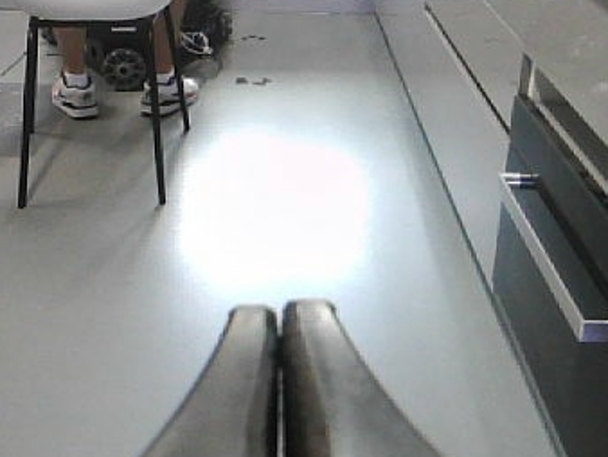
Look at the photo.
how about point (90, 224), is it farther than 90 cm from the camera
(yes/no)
yes
